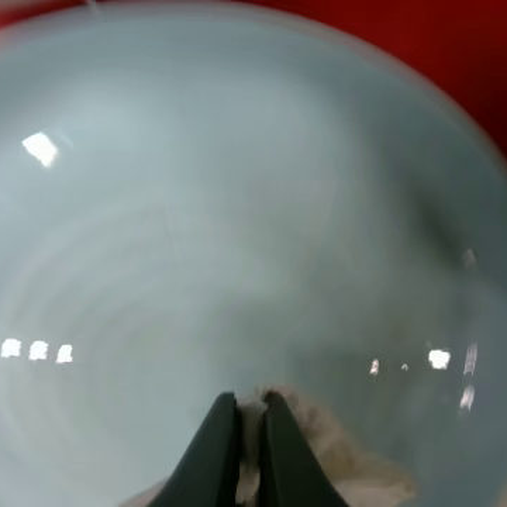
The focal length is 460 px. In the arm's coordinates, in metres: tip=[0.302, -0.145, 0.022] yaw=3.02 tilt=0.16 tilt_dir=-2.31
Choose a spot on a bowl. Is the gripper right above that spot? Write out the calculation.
Bowl: at (166, 209)
Where the gripper would land: (241, 350)
Gap right in the image ≈ -0.018 m
Gap up in the image ≈ 0.038 m
Image right, in the arm's axes = (cos(yaw), sin(yaw)) = (cos(3.02), sin(3.02)) = (-0.993, 0.121)
Image up, in the arm's axes = (-sin(yaw), cos(yaw)) = (-0.121, -0.993)
Move = gap right × image right + gap up × image up = -0.018 × (-0.993, 0.121) + 0.038 × (-0.121, -0.993) = (0.013, -0.040) m
Target = tip + move = (0.302, -0.145) + (0.013, -0.040) = (0.315, -0.185) m
Distance to move = √(0.013² + (-0.040)²) = 0.042 m
Lined up (within 0.02 m)? 0.042 ≥ 0.02, so no
